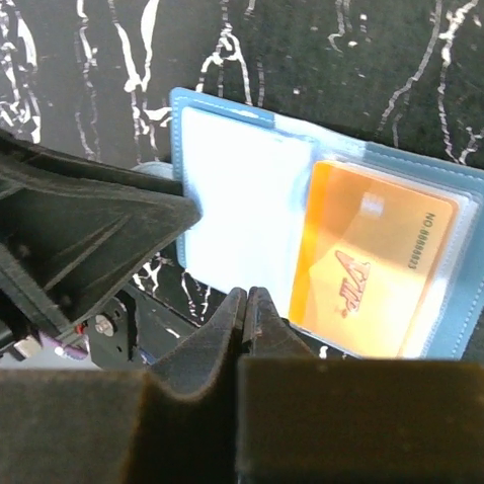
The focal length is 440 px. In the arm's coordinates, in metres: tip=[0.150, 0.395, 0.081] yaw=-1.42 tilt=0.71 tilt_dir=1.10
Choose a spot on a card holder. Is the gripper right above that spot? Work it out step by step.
Card holder: at (252, 157)
Where the gripper would land: (324, 237)
Error right in the picture ≈ -0.037 m
Error up in the picture ≈ 0.029 m
Picture right, in the arm's axes = (cos(yaw), sin(yaw)) = (cos(-1.42), sin(-1.42)) = (0.150, -0.989)
Picture up, in the arm's axes = (-sin(yaw), cos(yaw)) = (0.989, 0.150)
Move = error right × picture right + error up × picture up = -0.037 × (0.150, -0.989) + 0.029 × (0.989, 0.150) = (0.023, 0.041) m
New position = tip + move = (0.150, 0.395) + (0.023, 0.041) = (0.173, 0.436) m
Length of the move = √(0.023² + 0.041²) = 0.047 m
Lined up (within 0.02 m)? 0.047 ≥ 0.02, so no
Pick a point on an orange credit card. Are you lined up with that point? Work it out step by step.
Orange credit card: at (378, 223)
Where the gripper would land: (324, 237)
Error right in the picture ≈ 0.023 m
Error up in the picture ≈ 0.012 m
Picture right, in the arm's axes = (cos(yaw), sin(yaw)) = (cos(-1.42), sin(-1.42)) = (0.150, -0.989)
Picture up, in the arm's axes = (-sin(yaw), cos(yaw)) = (0.989, 0.150)
Move = error right × picture right + error up × picture up = 0.023 × (0.150, -0.989) + 0.012 × (0.989, 0.150) = (0.015, -0.021) m
New position = tip + move = (0.150, 0.395) + (0.015, -0.021) = (0.165, 0.374) m
Length of the move = √(0.015² + (-0.021)²) = 0.026 m
Lined up (within 0.02 m)? 0.026 ≥ 0.02, so no
